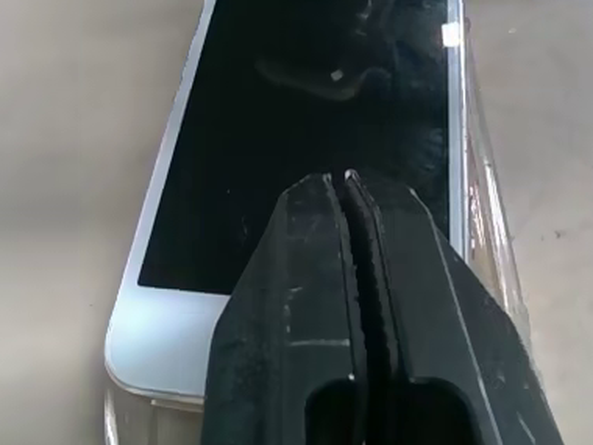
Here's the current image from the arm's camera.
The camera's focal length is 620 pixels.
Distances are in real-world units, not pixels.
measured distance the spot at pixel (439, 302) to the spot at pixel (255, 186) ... 5.2 cm
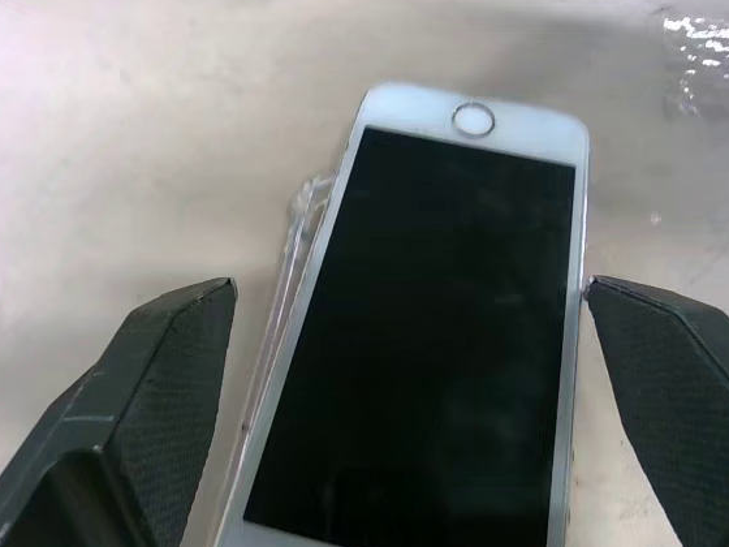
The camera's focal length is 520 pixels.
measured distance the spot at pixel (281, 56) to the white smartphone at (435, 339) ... 10.6 cm
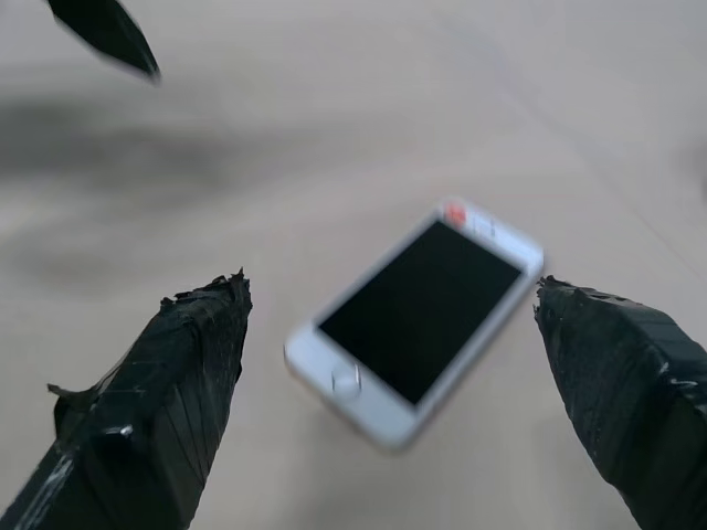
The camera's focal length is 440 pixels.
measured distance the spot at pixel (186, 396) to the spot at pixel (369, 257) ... 12.6 cm
